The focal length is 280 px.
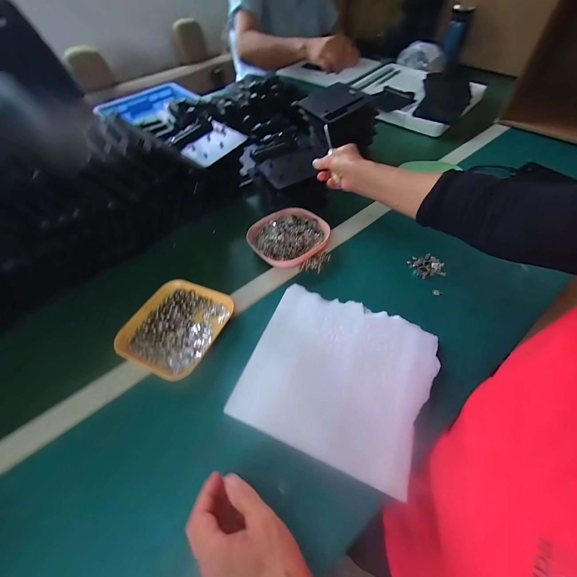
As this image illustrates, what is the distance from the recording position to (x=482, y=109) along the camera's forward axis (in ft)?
2.757

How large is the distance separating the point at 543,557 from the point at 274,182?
0.537 m

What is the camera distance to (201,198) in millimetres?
545

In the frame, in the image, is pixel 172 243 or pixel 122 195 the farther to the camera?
pixel 172 243

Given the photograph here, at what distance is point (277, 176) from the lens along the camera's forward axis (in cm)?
52.7

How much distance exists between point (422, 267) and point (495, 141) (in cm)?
48.8

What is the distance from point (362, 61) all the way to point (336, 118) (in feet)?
2.282

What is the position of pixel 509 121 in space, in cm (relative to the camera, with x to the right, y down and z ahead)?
(57.6, -43.5, 72.6)

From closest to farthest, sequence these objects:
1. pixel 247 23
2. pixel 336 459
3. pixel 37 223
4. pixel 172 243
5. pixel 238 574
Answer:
pixel 238 574
pixel 336 459
pixel 37 223
pixel 172 243
pixel 247 23

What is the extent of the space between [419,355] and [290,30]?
1190 millimetres

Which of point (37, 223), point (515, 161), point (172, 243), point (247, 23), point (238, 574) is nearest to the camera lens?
point (238, 574)

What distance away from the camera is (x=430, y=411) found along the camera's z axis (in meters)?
0.377

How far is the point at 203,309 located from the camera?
0.448 m

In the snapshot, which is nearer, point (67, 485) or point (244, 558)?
point (244, 558)

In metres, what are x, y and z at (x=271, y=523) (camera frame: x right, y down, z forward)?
(-0.015, 0.202, 0.240)

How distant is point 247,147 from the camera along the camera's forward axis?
2.271 ft

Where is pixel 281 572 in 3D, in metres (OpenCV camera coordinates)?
(-0.005, 0.219, 0.215)

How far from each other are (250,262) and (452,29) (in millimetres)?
1010

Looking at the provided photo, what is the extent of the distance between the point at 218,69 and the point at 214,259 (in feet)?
5.267

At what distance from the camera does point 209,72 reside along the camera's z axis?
165.3 centimetres

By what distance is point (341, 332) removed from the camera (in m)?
0.411

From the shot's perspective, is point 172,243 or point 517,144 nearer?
point 172,243

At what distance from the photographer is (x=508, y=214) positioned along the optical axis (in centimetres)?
29.4
